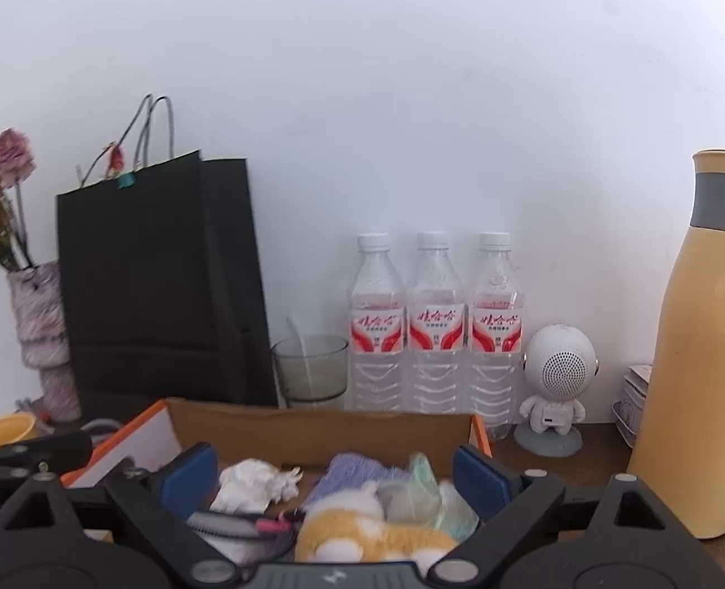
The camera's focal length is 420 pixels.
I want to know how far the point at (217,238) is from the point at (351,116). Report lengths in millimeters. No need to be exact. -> 201 mm
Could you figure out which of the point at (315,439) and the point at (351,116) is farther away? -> the point at (351,116)
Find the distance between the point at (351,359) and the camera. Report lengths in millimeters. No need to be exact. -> 441 mm
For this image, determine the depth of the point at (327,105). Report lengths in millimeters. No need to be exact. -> 442 mm
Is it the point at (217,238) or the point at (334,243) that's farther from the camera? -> the point at (334,243)
